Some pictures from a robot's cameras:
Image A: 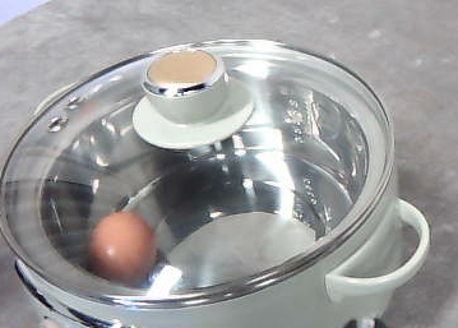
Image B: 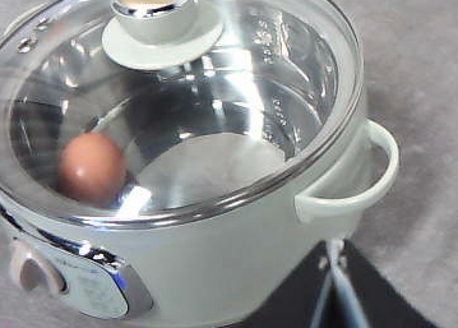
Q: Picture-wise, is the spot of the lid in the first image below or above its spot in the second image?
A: below
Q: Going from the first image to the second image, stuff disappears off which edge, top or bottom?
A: top
